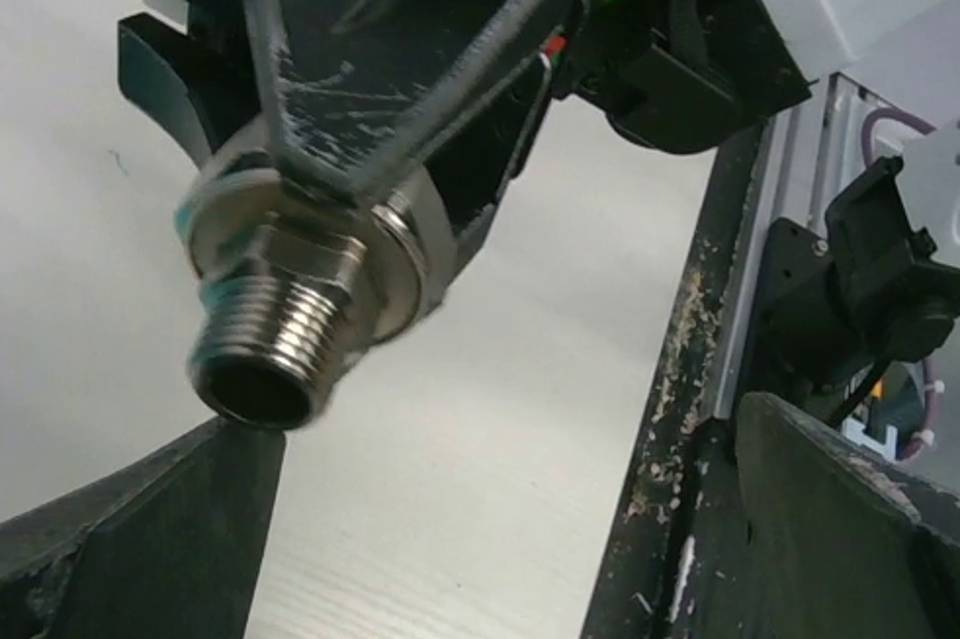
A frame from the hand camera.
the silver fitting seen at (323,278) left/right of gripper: left
